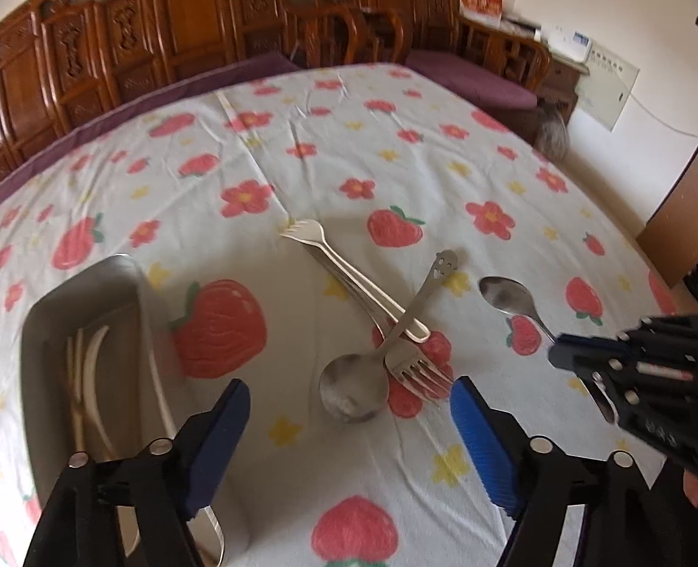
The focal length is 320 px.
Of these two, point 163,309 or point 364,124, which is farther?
point 364,124

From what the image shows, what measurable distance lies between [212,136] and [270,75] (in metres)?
0.604

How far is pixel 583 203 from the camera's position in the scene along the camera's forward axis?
337mm

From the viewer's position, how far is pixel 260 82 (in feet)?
1.595

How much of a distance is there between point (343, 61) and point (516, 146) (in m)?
0.498

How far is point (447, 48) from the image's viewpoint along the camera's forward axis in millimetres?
1138

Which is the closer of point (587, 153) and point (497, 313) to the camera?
point (497, 313)

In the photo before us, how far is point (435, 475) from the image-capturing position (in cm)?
16.1

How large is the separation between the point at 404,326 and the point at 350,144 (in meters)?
0.241

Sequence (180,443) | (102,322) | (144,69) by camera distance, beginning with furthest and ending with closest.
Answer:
1. (144,69)
2. (102,322)
3. (180,443)

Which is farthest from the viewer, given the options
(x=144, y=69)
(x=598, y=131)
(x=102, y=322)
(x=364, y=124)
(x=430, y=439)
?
(x=598, y=131)

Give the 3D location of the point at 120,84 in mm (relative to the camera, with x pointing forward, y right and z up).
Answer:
(720, -796, 712)

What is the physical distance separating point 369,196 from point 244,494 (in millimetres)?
267

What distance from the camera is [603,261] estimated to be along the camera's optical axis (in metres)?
0.277

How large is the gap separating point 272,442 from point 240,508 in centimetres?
4.7

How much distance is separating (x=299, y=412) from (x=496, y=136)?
1.506 feet

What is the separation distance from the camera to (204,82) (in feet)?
2.558

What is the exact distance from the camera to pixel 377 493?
0.154 m

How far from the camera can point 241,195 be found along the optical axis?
11.47 inches

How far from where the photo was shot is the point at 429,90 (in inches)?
19.60

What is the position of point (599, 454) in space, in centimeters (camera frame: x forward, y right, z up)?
(16.0, 19.7, -13.0)

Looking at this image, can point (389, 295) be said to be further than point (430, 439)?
Yes

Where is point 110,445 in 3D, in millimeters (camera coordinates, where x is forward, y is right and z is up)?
(141, -156, -102)
